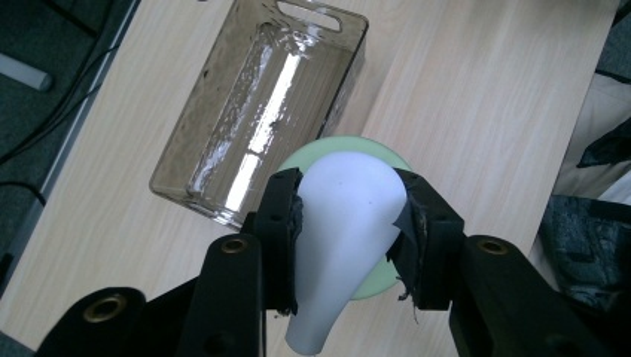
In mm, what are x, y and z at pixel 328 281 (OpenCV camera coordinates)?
(4, 29, 92)

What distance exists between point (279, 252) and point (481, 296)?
0.143 ft

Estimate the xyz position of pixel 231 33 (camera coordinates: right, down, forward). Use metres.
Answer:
(-0.099, -0.172, 0.380)

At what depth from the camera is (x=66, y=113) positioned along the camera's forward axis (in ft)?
3.862

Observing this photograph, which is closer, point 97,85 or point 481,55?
point 481,55

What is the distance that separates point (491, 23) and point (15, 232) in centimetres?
154.5

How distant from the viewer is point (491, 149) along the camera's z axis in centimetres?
38.1

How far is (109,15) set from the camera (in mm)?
1201

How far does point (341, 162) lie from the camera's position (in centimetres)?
10.6

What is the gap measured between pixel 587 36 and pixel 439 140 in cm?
21.4

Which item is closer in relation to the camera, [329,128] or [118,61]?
[329,128]

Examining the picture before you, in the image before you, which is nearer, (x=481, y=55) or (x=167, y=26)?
(x=481, y=55)

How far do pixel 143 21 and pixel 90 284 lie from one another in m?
0.375

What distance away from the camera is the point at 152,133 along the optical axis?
1.448 ft

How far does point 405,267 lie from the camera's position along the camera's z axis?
90mm

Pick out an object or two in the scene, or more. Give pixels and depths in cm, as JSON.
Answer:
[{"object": "bin", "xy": [253, 95], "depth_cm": 42.7}, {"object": "white cap", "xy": [343, 216], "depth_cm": 9.3}]

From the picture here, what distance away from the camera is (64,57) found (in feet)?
3.950

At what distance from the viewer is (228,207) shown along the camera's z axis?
1.355 ft
